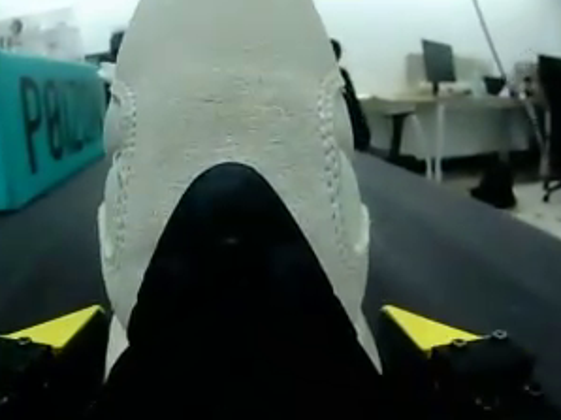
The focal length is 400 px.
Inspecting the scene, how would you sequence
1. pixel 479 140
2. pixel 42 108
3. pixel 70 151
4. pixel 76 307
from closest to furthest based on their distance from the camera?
pixel 76 307 → pixel 42 108 → pixel 70 151 → pixel 479 140

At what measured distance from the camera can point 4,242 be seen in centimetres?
24.5

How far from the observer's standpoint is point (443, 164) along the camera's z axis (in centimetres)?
371.6

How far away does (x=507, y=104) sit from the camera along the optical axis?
3.139 m

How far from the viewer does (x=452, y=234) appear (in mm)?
238

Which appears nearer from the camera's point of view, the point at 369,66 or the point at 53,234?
the point at 53,234

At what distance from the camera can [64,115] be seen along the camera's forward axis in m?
0.453

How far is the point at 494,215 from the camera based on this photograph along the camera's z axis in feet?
0.869

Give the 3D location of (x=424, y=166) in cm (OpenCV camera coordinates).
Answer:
(131.0, -37.0, 343.1)

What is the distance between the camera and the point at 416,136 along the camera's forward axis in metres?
3.438

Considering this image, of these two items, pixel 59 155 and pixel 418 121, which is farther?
pixel 418 121

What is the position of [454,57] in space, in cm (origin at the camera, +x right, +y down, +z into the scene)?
(171.8, -142.5, 338.9)

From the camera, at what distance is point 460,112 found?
3.582 m

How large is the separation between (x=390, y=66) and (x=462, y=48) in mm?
880

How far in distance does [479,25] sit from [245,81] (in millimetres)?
4347

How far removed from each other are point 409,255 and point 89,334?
0.177 meters

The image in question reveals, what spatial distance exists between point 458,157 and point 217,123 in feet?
13.451

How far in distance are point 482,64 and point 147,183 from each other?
4.303 m

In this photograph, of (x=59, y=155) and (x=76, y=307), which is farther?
(x=59, y=155)

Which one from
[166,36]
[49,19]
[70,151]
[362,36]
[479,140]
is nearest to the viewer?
[166,36]

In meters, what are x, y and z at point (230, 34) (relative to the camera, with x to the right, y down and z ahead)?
(-0.009, -0.033, 0.070)

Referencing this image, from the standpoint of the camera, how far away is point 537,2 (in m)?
3.478

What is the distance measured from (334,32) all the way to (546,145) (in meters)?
2.227
